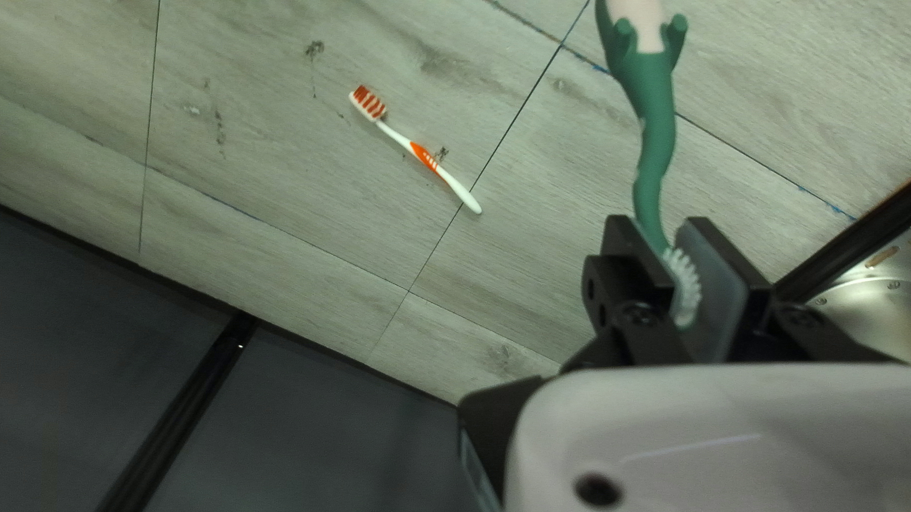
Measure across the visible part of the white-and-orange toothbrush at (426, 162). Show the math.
Physical span ≈ 15.6 cm
Opposite edges: (354, 90), (478, 214)
Apparent span = √((478 − 354)² + (214 − 90)²) = 175 px
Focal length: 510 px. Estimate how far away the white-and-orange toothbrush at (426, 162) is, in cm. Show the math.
Distance = focal length × physical span / apparent span = 510 × 15.6 / 175 = 45.5 cm
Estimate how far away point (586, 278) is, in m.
0.148
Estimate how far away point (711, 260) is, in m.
0.132
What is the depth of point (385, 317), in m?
0.614
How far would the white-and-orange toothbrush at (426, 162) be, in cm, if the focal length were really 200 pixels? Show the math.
Distance = focal length × physical span / apparent span = 200 × 15.6 / 175 = 17.8 cm
